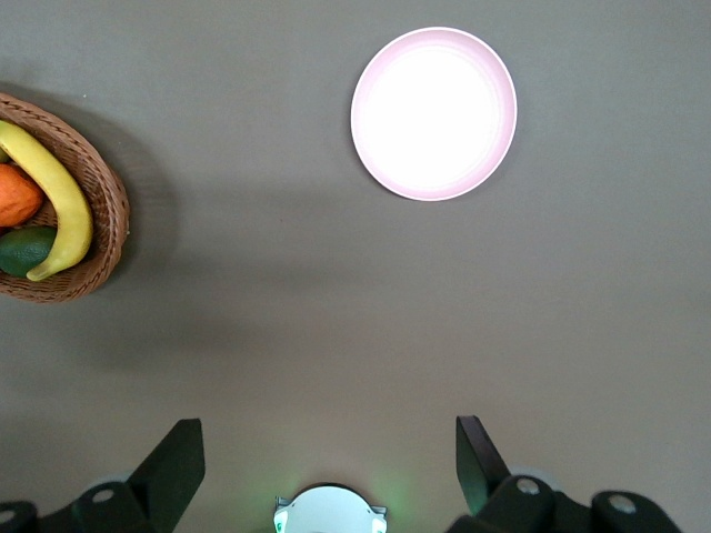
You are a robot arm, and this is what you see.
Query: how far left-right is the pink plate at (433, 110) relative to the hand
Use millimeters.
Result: right by 106 mm
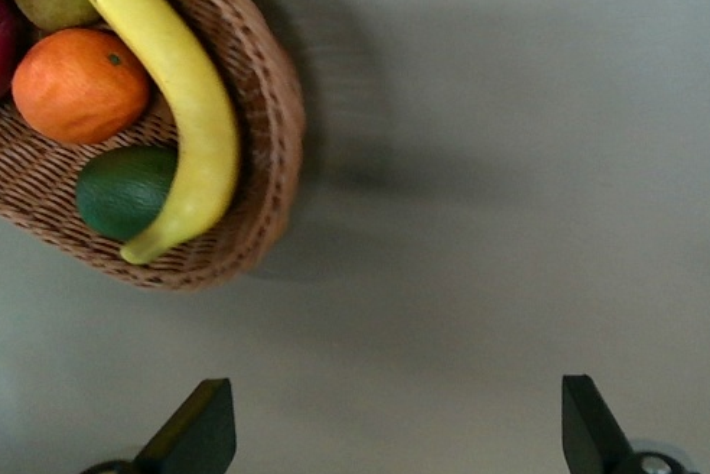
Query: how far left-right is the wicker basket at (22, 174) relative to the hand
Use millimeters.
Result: left by 293 mm
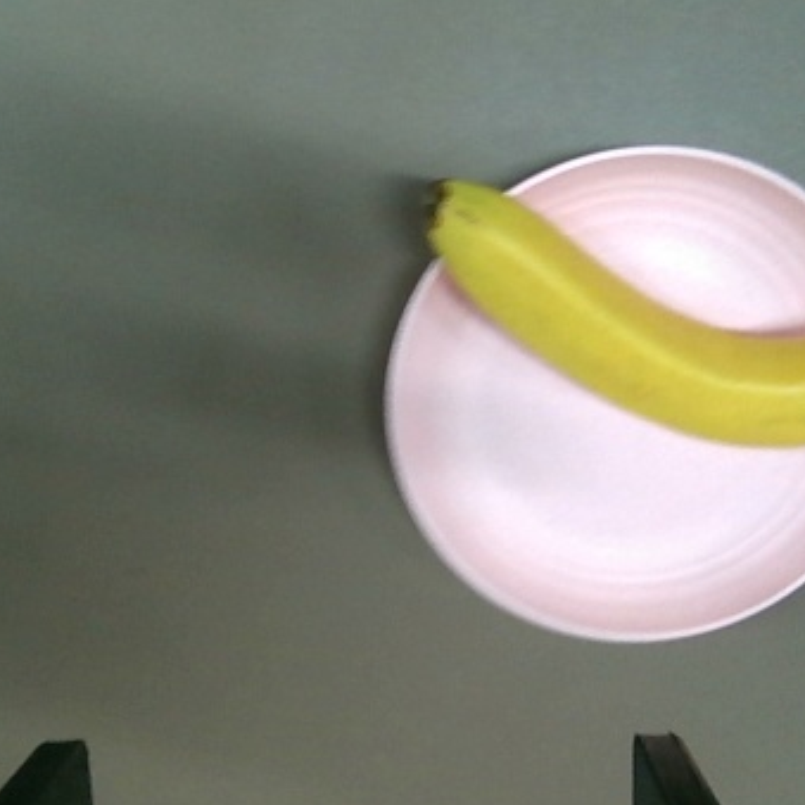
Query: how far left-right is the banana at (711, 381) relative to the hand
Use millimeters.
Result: right by 116 mm
